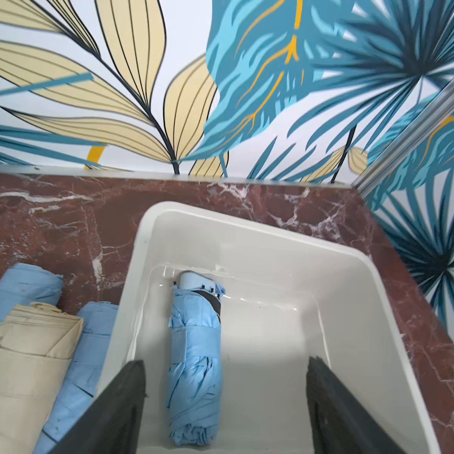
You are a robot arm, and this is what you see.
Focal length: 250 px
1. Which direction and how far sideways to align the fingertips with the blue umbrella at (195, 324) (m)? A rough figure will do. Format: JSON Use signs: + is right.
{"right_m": -0.03}
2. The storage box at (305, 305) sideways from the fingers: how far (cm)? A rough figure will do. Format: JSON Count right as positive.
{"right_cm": 13}
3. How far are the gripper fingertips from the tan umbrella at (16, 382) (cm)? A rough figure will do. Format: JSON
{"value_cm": 22}
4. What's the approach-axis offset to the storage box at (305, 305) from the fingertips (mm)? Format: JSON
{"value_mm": 248}
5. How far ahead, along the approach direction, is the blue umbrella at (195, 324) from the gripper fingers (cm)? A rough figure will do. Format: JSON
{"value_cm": 15}
